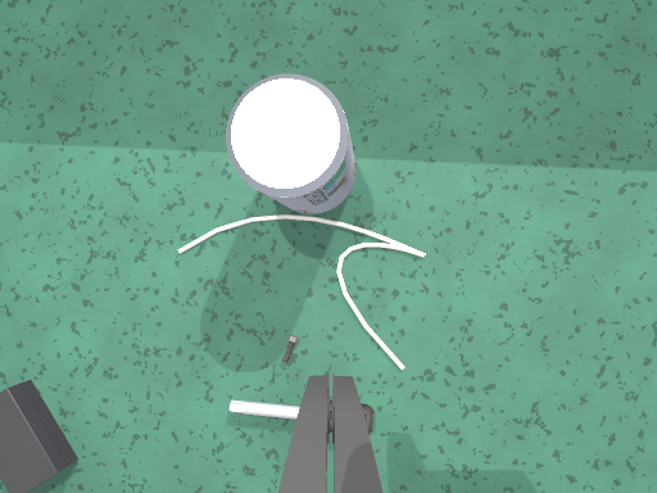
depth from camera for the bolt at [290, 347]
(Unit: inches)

15.1 in

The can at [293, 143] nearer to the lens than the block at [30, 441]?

yes

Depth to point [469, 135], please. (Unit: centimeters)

38.1 cm

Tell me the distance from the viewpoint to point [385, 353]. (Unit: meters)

0.384 m

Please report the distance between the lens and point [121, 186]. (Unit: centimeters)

40.5 cm

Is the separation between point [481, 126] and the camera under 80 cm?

yes

